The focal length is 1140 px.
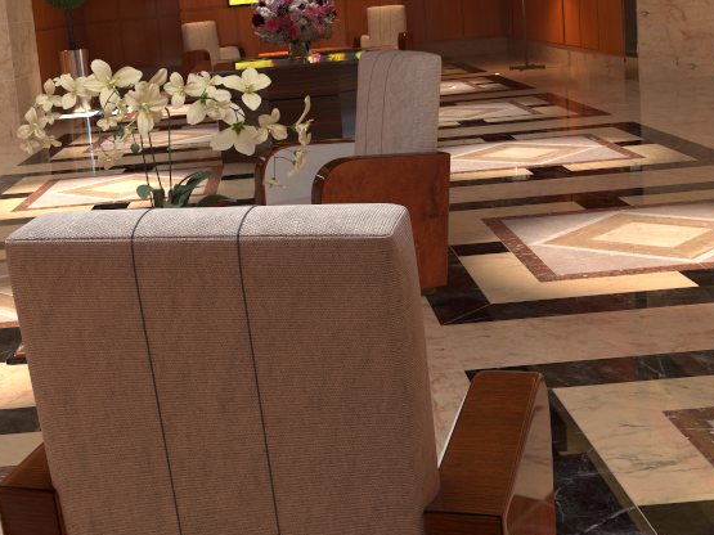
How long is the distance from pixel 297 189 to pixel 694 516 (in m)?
2.61

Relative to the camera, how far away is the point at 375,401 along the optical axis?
144 centimetres

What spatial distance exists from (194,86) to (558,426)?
1.36m

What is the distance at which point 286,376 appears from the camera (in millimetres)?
1455

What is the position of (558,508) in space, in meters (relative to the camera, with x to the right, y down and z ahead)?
(0.47, 0.56, 2.75)

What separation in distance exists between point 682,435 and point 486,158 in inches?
196

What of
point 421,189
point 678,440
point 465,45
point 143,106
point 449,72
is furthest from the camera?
point 465,45

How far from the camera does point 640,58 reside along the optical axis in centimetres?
1223

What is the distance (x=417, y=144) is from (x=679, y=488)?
2.06 meters

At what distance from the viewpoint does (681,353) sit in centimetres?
375

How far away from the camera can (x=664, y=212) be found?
5.82 m

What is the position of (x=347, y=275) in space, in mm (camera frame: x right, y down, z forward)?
(-11, 10, 1380)

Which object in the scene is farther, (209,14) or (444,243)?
(209,14)

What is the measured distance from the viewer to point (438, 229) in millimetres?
4529

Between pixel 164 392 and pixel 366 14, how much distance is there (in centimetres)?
1550

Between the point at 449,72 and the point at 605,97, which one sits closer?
the point at 605,97

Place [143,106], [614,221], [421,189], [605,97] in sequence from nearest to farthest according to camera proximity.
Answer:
[143,106] < [421,189] < [614,221] < [605,97]

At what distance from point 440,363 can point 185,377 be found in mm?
2366

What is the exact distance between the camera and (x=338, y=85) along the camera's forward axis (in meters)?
8.19

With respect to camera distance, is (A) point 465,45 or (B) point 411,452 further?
(A) point 465,45

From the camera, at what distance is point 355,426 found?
146cm

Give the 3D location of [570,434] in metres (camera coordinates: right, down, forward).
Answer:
(0.57, 0.45, 3.17)

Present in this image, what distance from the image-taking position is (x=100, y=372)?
1524 mm
